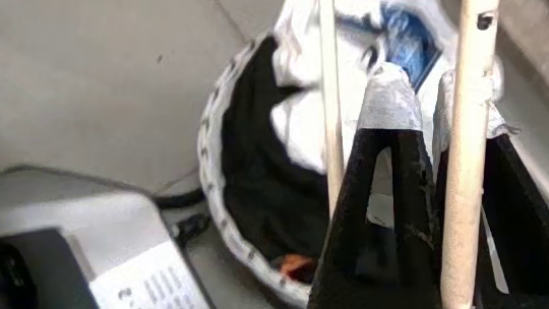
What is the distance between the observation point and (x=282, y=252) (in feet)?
2.383

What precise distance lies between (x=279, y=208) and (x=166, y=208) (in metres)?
0.297

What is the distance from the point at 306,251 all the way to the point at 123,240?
0.664ft

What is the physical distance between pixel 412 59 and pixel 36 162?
64.2 cm

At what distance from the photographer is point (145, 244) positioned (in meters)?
0.759

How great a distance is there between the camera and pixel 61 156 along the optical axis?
104.1 centimetres

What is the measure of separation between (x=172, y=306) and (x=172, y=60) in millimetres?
493

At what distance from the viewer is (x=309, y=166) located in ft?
2.328

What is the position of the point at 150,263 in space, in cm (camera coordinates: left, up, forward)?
(13.0, -11.7, 75.1)

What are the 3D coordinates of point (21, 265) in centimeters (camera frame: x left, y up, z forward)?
(26.4, -11.7, 75.6)

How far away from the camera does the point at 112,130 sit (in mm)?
1059

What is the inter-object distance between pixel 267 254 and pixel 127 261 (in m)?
0.153

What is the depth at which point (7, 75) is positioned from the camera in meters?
1.080

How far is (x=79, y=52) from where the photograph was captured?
3.613ft

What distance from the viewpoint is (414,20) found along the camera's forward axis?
2.022ft

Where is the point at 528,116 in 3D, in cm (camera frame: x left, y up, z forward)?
(-38.4, 5.7, 95.4)

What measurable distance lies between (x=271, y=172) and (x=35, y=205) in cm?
26.1

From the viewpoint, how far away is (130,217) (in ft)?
2.521
